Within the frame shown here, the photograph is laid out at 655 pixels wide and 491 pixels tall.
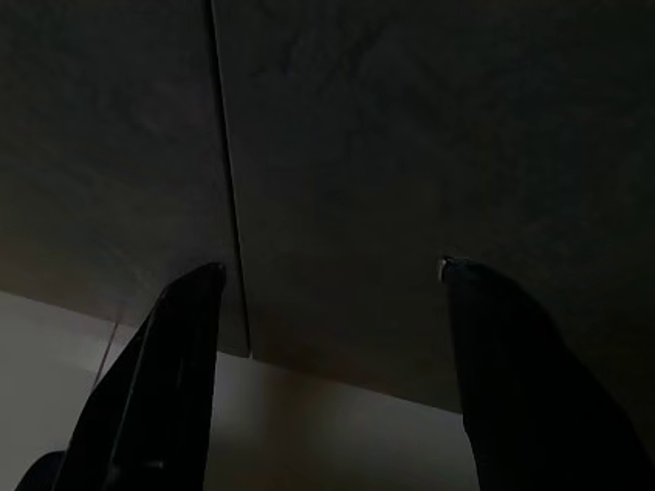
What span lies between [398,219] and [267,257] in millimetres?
114

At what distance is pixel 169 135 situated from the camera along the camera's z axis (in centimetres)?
25.6

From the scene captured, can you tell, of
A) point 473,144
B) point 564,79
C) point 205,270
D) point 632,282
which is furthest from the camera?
point 632,282

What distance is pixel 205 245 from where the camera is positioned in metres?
0.373

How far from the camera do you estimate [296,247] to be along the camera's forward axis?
34.2cm

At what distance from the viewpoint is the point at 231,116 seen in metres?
0.231

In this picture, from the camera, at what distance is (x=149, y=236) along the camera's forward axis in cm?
38.5

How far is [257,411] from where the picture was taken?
2.242ft

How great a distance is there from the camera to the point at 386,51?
0.178 m

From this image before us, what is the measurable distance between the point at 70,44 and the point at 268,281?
0.227 m

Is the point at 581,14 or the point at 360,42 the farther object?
the point at 360,42

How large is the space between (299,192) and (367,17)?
120 millimetres

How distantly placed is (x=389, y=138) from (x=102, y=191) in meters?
0.184

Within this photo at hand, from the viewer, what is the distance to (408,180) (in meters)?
0.244

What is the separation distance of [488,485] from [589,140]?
0.434 feet

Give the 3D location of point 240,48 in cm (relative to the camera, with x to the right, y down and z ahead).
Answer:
(-2.7, -6.2, 19.1)

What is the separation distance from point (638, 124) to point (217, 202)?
19.1 cm

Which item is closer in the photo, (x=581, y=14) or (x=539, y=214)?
(x=581, y=14)

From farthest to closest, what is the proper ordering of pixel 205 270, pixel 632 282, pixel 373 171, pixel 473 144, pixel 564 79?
1. pixel 632 282
2. pixel 373 171
3. pixel 473 144
4. pixel 564 79
5. pixel 205 270

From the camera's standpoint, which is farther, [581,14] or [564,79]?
[564,79]

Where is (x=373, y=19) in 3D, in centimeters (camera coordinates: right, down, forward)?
(1.2, -6.1, 16.7)

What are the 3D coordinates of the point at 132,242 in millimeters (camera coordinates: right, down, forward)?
(-128, -2, 405)

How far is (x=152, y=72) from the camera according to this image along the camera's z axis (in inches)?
8.45
